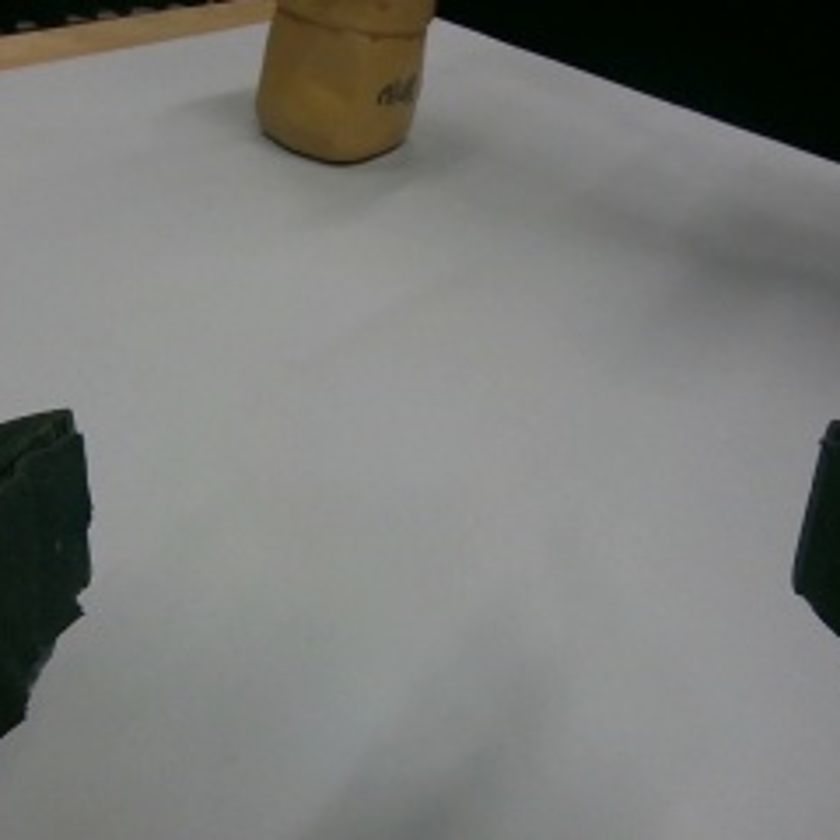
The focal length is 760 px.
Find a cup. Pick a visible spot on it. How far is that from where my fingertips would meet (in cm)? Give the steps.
Where the fingertips would meet: pixel (440, 463), depth ~ 11.2 cm
Cup: pixel (341, 78), depth ~ 33.6 cm
Ahead = object depth - fingertip depth = 33.6 - 11.2 = 22.4 cm
Right of the fingertips ~ -2.2 cm
Down from the fingertips ~ -15.8 cm
Straight-line distance = sqrt(ahead**2 + right**2 + down**2) = sqrt(22.4**2 + (-2.2)**2 + (-15.8)**2) = 27.5 cm
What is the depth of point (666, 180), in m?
0.418
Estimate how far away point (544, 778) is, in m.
0.158
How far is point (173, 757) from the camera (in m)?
0.149
